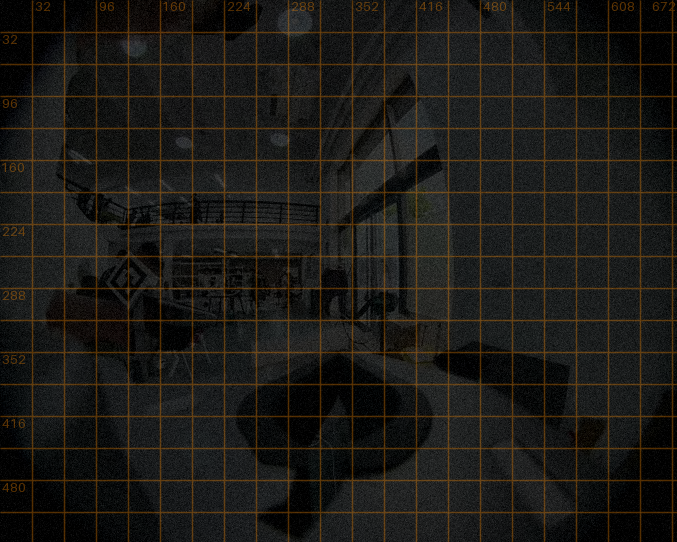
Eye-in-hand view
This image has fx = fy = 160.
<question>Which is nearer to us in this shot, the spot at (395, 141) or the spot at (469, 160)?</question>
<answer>The spot at (469, 160)</answer>
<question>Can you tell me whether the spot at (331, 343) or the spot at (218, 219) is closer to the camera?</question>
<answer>The spot at (331, 343)</answer>
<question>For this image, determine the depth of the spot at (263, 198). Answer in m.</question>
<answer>5.04 metres</answer>
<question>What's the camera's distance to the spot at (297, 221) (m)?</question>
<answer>5.37 metres</answer>
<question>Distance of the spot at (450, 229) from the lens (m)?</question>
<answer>1.44 metres</answer>
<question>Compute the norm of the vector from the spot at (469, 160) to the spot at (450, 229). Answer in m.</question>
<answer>0.71 metres</answer>
